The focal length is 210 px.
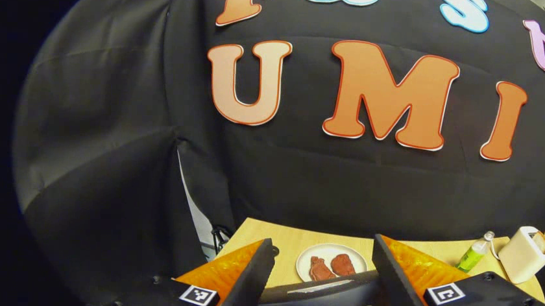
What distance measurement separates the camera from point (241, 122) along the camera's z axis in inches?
28.03

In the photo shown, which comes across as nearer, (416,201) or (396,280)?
(396,280)

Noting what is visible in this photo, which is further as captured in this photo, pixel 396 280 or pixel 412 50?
pixel 412 50

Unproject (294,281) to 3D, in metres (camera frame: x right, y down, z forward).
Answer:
(0.038, 0.397, 0.462)

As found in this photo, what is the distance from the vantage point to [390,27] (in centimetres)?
40.1

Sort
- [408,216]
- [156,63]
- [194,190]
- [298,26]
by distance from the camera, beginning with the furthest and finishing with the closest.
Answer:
[194,190] → [156,63] → [408,216] → [298,26]

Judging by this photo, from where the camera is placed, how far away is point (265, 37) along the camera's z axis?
56.0 cm

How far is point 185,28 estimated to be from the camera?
66.9cm

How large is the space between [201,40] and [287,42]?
38.2 cm

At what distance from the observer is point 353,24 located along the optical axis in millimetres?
443

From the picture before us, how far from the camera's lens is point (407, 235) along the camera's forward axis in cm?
58.9

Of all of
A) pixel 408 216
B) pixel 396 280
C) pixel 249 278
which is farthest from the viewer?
pixel 408 216

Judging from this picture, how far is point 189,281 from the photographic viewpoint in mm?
85

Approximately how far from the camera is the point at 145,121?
69.4cm

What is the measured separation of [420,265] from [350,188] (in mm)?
571

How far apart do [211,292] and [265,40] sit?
67.9cm

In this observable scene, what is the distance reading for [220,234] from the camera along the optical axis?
3.621 ft

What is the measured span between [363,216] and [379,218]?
60 mm

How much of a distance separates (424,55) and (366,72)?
18.5 cm

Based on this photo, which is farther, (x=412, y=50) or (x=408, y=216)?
(x=408, y=216)

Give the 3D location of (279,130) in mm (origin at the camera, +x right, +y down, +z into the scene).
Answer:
(23, -81, 658)

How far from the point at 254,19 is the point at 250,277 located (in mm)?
736

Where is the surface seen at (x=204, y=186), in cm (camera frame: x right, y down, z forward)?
(-33.7, 17.8, 95.5)
